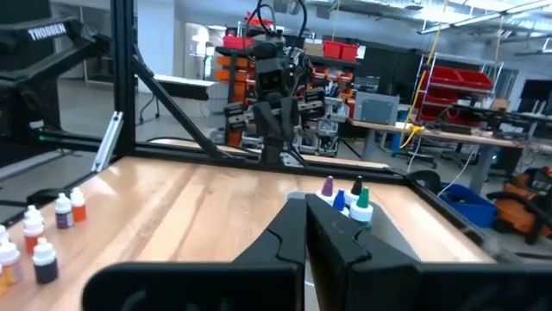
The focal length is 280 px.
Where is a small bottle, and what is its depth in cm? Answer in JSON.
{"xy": [45, 260], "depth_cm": 28.7}
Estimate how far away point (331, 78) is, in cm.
216.0
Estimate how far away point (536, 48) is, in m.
4.237
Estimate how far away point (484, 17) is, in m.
4.290
